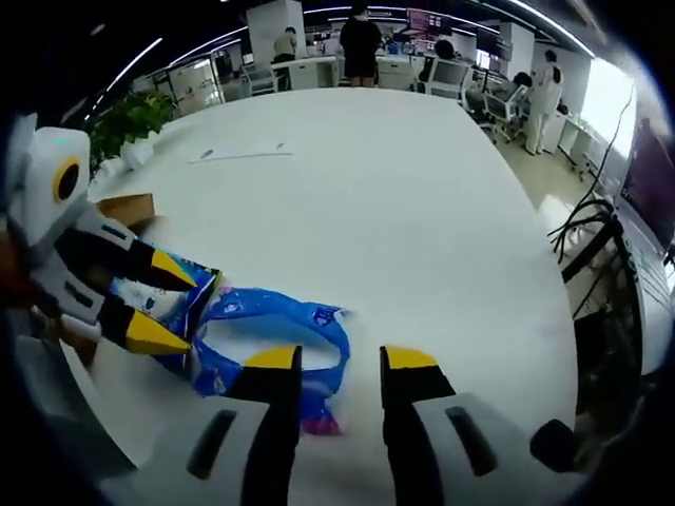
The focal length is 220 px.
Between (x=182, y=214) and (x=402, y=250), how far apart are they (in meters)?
0.346

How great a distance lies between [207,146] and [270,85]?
2928 mm

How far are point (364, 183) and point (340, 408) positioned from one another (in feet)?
0.910

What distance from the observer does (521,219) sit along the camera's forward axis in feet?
0.821

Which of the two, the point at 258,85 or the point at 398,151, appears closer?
the point at 398,151

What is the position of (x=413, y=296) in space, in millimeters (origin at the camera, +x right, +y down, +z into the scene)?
(72, 45, 200)

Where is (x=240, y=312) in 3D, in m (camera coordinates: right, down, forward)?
(-0.071, 0.046, 0.146)

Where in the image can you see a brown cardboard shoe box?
(124, 209)

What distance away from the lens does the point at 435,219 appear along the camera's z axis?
0.846ft

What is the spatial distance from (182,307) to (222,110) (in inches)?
38.75

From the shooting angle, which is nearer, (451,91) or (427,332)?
(427,332)

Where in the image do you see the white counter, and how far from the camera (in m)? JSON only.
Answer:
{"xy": [422, 200], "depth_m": 0.280}

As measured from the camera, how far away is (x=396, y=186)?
0.302 m

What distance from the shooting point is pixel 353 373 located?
0.162m

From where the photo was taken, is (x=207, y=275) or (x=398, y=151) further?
(x=398, y=151)

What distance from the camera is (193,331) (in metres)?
0.149

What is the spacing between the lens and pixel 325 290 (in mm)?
211

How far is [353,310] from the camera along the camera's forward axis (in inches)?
7.75

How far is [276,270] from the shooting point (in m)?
0.228
